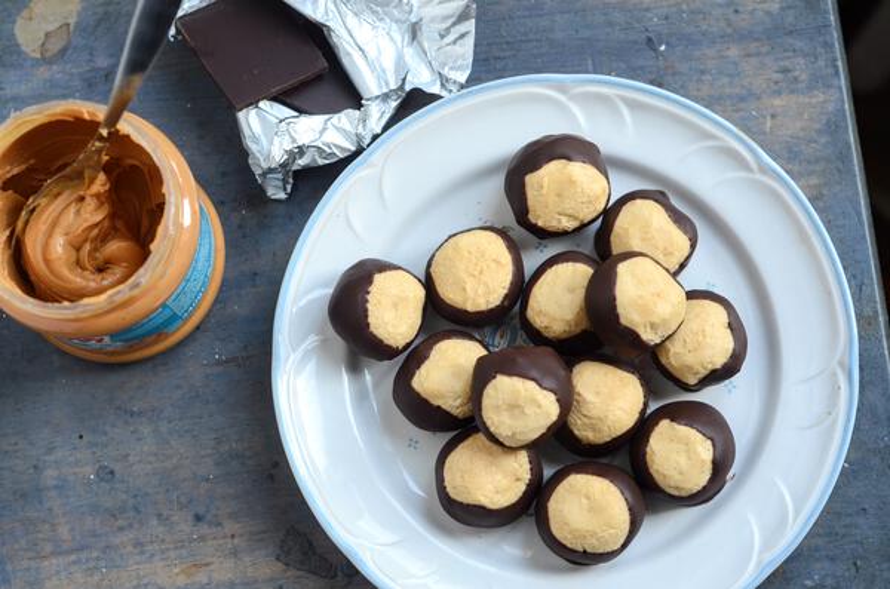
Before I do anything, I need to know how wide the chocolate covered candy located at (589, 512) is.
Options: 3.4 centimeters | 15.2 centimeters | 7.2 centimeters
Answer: 3.4 centimeters
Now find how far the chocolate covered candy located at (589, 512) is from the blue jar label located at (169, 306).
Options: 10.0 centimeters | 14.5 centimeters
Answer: 14.5 centimeters
